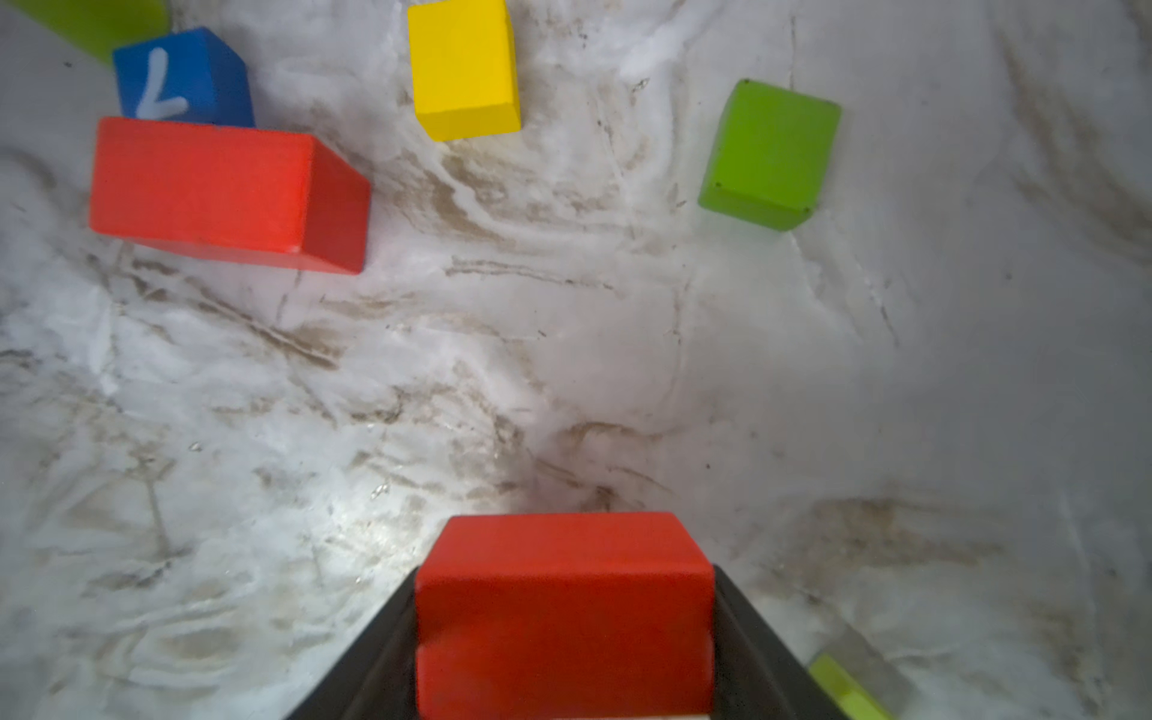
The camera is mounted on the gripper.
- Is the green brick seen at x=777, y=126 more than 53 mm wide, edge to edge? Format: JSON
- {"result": false}
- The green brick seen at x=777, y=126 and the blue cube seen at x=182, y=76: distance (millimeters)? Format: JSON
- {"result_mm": 174}
